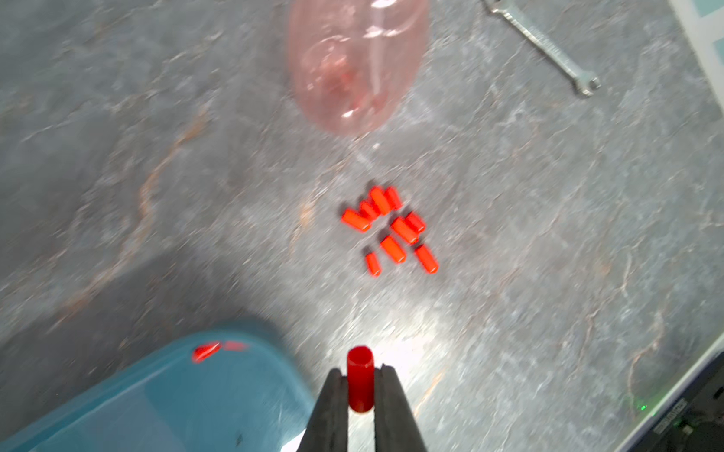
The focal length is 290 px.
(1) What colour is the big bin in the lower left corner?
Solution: The bin is a muted teal blue.
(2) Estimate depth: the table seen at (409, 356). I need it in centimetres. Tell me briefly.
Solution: The table seen at (409, 356) has a depth from the camera of 24 cm.
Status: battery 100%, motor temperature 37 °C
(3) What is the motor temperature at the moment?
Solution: The motor temperature is 37 °C.
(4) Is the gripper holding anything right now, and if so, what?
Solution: Yes, it has a small red cylindrical piece between its fingers.
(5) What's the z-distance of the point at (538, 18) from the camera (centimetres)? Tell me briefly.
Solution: In this image, the depth of the point at (538, 18) is roughly 27 cm.
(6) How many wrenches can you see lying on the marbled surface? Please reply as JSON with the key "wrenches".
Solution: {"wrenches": 1}
